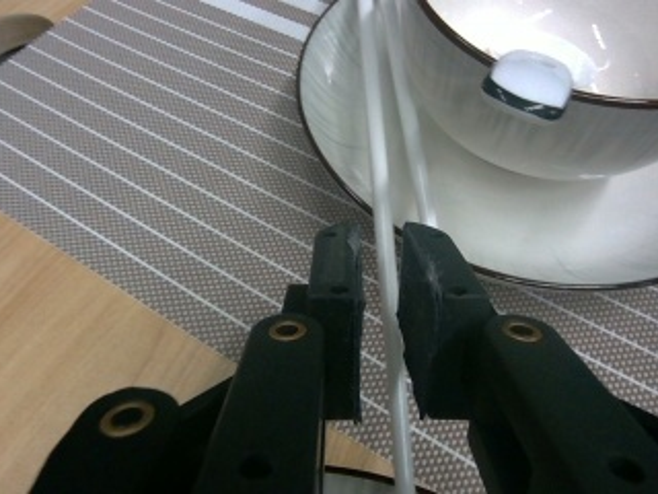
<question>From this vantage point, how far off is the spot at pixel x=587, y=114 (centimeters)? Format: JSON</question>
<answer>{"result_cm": 11.1}</answer>
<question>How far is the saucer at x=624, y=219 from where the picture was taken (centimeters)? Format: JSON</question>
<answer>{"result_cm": 16.5}</answer>
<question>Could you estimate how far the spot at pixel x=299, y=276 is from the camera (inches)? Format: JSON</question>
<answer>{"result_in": 6.6}</answer>
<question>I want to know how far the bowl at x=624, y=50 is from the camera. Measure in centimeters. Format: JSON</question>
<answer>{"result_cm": 16.8}</answer>
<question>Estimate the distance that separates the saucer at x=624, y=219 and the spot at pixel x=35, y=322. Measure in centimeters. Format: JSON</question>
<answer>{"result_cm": 21.9}</answer>
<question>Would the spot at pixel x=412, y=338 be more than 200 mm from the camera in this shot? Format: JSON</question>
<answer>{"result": false}</answer>
